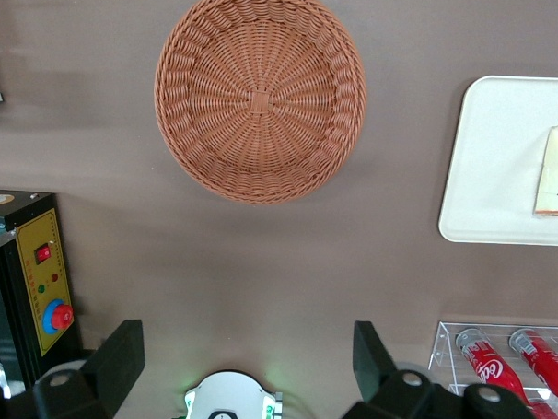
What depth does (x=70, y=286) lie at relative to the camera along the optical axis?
665 mm

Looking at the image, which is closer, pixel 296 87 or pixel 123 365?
pixel 123 365

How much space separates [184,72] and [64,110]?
20.8cm

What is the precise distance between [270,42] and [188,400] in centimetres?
68.8

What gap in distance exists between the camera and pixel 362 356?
0.131 meters

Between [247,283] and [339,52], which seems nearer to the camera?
[339,52]

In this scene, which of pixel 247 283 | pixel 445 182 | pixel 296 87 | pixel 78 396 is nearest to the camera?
pixel 78 396

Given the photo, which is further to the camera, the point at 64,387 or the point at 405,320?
the point at 405,320

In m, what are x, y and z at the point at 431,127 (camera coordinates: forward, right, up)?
(0.555, 0.237, 0.127)

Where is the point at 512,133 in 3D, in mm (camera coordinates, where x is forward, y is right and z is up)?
(554, 363, 117)

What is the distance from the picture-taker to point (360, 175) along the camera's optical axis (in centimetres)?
58.3

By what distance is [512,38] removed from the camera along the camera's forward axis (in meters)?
0.511

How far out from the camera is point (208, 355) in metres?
0.713

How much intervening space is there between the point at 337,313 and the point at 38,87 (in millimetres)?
629

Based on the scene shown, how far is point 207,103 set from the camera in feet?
1.786

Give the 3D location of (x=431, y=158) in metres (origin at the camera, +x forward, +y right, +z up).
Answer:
(0.571, 0.244, 0.081)

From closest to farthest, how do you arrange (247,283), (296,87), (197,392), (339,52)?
1. (339,52)
2. (296,87)
3. (247,283)
4. (197,392)

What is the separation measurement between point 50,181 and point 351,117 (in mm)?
503

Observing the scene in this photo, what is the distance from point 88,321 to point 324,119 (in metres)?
0.585

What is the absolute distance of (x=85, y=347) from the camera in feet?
2.340

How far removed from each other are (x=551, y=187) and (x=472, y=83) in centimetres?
21.6

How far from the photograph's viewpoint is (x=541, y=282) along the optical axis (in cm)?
64.1

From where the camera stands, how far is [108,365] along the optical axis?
117mm
